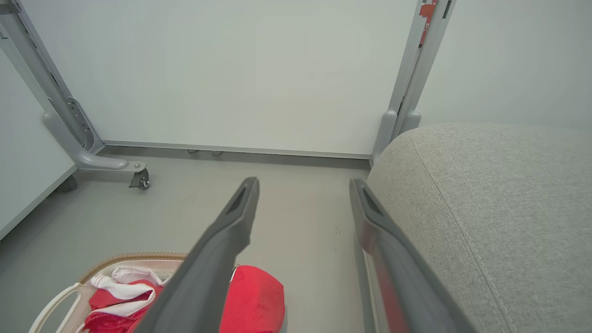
I need the actual distance from the point at (194, 139) to the seat seen at (485, 194), not the on-screen one. Report lengths in millimetres. Roughly is fine.
743
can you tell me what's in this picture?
a gripper's two dark fingers point over a grey floor, with white panels on metal frames behind, a light grey upholstered piece on the right and a container of red and white fabric at the bottom left.
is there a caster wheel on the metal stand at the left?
yes, there is
Tell me the depth offset from the point at (301, 268) to the point at (64, 220). Report lengths in millimetres. Roughly is fine.
89
Assess if the seat seen at (485, 194) is at a larger distance from the camera than the point at (187, 273). Reply YES or NO.
YES
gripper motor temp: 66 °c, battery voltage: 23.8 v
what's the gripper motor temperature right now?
the gripper motor is at 66 °c.
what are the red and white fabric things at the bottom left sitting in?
a beige basket or bag
Next: depth of the point at (418, 109) minus depth of the point at (384, 237). Report lengths in millimetres. Roughly is fine.
551
